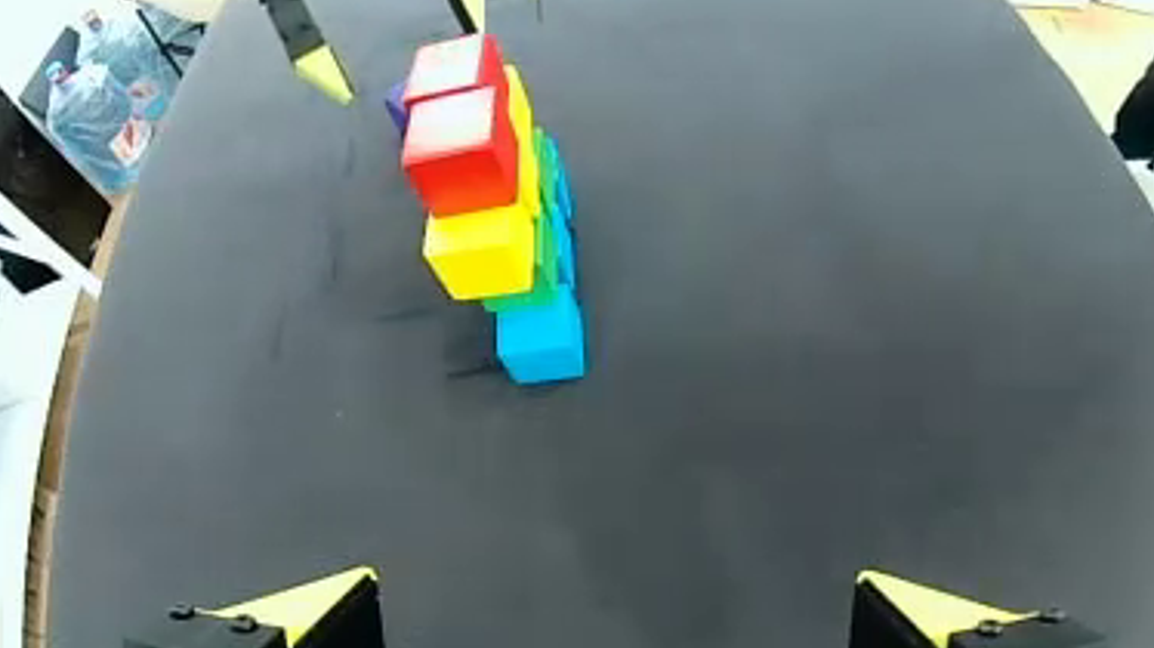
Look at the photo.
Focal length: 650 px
How wide should I open the fingers to get around the small matte blue cube at x=538, y=337? Answer in centimeters. -> 3.3
